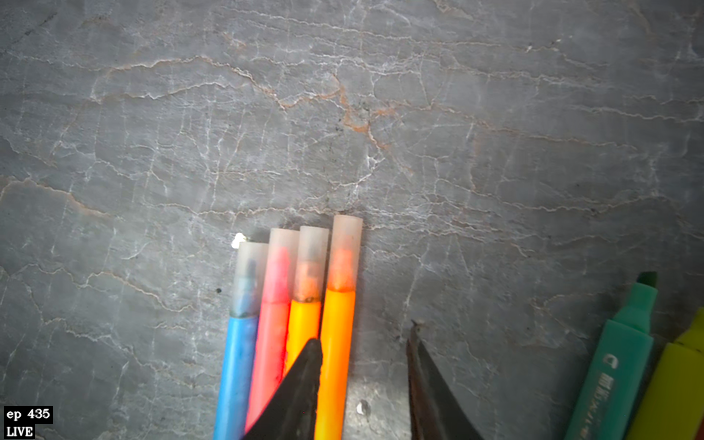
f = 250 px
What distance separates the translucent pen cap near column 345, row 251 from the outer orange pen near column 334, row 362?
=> Around 1.9 in.
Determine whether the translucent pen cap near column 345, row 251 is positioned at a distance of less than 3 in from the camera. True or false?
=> False.
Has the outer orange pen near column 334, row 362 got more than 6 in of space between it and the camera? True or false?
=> False.
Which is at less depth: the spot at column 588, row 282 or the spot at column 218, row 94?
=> The spot at column 588, row 282.
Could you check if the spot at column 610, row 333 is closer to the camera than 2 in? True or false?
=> False.
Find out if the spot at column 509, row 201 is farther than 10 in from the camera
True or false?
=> False.
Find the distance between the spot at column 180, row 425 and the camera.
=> Around 5.3 in.
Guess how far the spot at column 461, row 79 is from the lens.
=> Around 5.6 in.
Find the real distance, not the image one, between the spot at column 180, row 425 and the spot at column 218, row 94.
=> Around 7.1 in.
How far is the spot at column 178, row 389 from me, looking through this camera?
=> Around 5.4 in.
